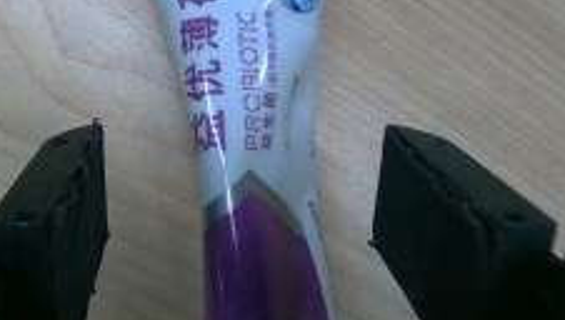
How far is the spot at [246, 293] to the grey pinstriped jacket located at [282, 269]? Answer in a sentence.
I can't answer that: there isn't a grey pinstriped jacket in the photo.
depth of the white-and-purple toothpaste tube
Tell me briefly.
Estimated at 11 centimeters.
